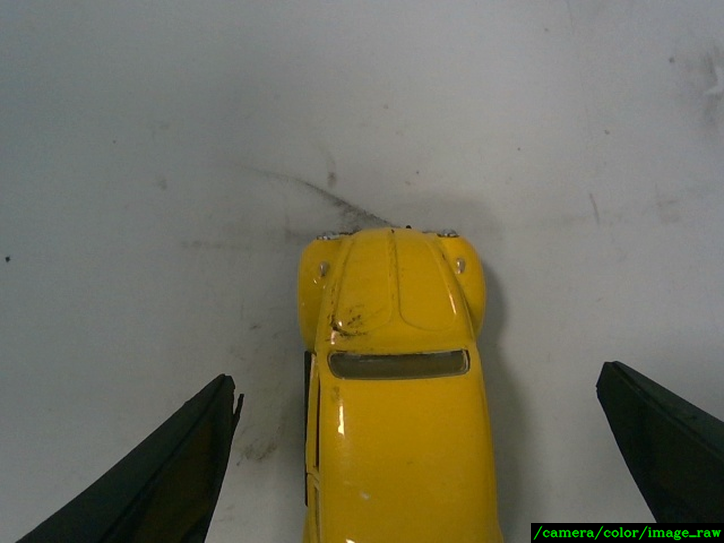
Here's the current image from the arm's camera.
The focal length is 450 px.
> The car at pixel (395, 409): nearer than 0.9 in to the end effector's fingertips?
Yes.
